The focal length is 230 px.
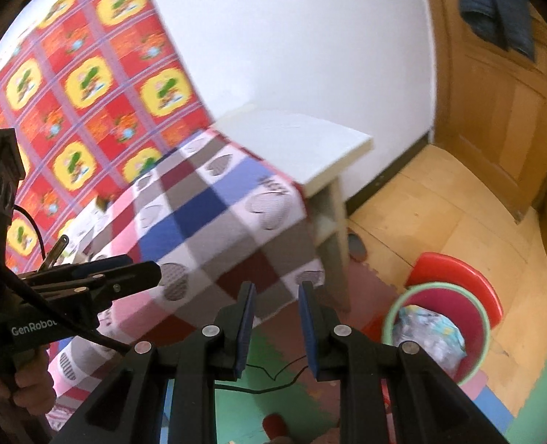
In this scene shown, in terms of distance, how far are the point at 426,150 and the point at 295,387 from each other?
161.5 centimetres

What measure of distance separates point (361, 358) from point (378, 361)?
10 mm

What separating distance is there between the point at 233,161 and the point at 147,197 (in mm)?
191

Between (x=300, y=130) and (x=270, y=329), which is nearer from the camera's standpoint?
(x=300, y=130)

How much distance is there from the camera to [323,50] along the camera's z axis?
0.568 metres

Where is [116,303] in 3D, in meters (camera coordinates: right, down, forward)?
(-0.219, 0.110, 0.242)

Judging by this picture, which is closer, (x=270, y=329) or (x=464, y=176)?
(x=270, y=329)

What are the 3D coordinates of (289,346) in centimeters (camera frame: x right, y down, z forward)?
(6.3, 50.5, 82.0)

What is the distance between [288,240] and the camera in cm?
29.2

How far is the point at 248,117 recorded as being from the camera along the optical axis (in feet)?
1.559

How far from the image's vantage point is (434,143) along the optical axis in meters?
1.258

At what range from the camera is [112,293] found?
0.089 metres

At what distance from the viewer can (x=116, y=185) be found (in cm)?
47.5

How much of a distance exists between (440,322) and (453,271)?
0.399 feet

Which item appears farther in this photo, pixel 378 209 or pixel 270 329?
pixel 378 209

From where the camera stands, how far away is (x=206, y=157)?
40.3 cm

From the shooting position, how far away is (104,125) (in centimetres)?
38.3
